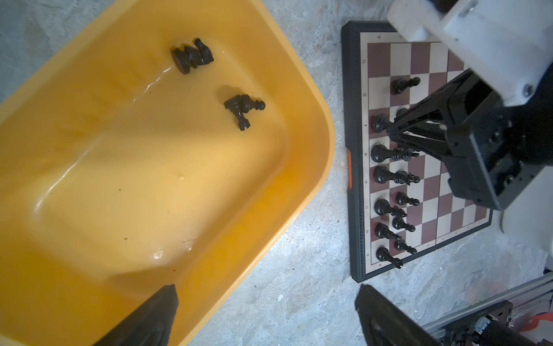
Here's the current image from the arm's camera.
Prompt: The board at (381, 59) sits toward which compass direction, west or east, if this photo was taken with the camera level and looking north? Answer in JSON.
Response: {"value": "east"}

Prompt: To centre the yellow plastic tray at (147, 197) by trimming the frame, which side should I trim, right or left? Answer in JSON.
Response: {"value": "right"}

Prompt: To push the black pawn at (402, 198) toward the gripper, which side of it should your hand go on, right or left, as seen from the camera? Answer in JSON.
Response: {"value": "right"}

